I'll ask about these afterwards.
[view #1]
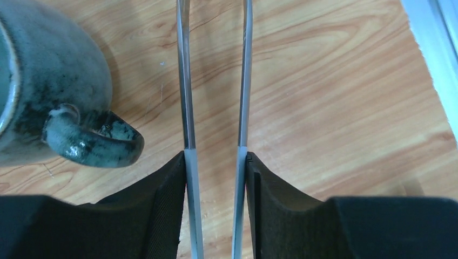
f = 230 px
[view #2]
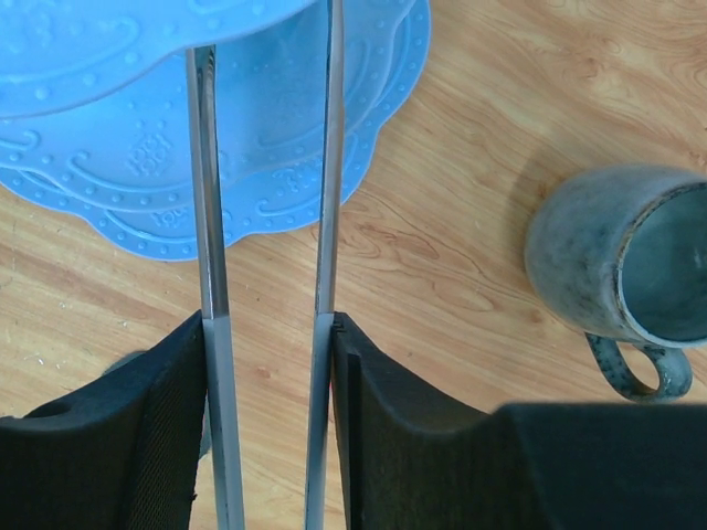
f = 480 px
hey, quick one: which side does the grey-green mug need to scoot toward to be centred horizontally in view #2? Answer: left
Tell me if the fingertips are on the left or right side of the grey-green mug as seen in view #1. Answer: right
